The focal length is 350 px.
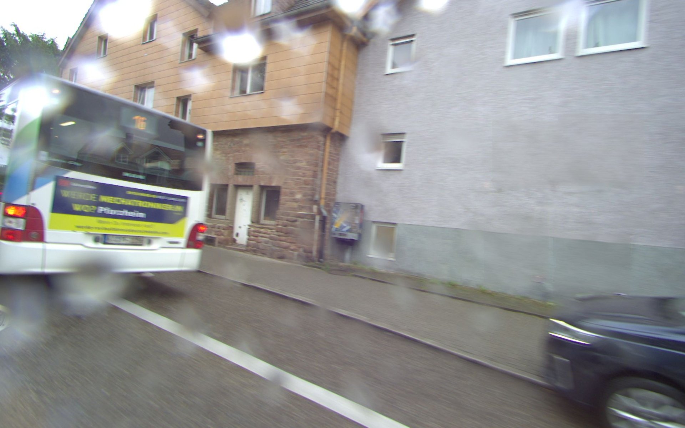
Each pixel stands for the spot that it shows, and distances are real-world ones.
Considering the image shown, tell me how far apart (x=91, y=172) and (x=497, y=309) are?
720 centimetres

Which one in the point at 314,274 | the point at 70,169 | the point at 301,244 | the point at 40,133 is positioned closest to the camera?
the point at 40,133

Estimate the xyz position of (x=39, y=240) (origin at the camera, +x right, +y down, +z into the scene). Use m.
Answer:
(-3.59, 0.19, 4.16)

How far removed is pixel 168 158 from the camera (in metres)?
5.56

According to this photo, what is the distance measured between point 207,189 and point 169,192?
2.08 feet

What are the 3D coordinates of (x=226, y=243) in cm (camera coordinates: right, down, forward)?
(-390, 63, 1169)

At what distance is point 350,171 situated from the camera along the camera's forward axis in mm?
10963

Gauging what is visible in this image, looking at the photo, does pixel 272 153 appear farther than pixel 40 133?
Yes

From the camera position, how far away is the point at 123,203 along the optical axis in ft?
15.8

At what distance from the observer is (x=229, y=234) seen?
11837 millimetres

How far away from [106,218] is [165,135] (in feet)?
4.59

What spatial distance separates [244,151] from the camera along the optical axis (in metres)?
11.6

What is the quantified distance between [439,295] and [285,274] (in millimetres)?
3648

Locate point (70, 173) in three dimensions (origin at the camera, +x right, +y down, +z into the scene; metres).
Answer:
(-3.38, -0.60, 4.36)

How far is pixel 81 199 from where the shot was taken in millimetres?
4425

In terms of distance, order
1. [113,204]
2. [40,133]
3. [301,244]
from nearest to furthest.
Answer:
[40,133], [113,204], [301,244]

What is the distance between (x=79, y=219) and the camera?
445cm

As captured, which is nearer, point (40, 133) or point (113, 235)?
point (40, 133)

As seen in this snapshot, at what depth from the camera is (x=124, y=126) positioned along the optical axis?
479 centimetres

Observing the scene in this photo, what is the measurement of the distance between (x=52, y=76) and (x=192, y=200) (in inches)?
87.7

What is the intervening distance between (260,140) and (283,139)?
0.98 metres

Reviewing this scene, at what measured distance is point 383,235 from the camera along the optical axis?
10397 millimetres
